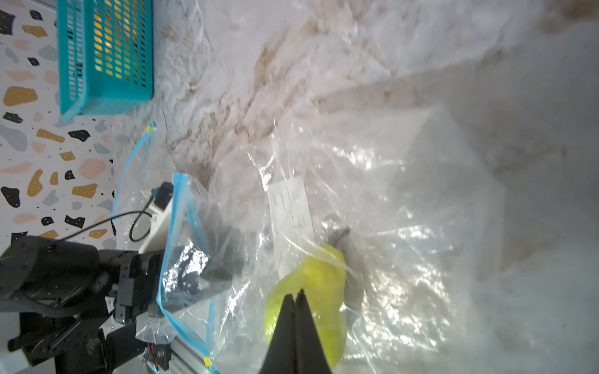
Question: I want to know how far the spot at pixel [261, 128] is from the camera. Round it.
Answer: Approx. 0.25 m

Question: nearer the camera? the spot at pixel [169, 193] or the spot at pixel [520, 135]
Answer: The spot at pixel [520, 135]

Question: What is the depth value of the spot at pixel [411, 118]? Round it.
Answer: Approx. 0.16 m

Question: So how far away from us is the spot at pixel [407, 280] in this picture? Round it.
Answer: Approx. 0.16 m

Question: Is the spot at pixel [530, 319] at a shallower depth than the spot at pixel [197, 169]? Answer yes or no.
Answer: Yes

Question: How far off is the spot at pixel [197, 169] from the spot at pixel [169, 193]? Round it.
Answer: Approx. 0.08 m

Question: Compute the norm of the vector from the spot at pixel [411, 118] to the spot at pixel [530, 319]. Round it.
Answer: Approx. 0.13 m

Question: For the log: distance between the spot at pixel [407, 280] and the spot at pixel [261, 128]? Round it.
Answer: Approx. 0.20 m

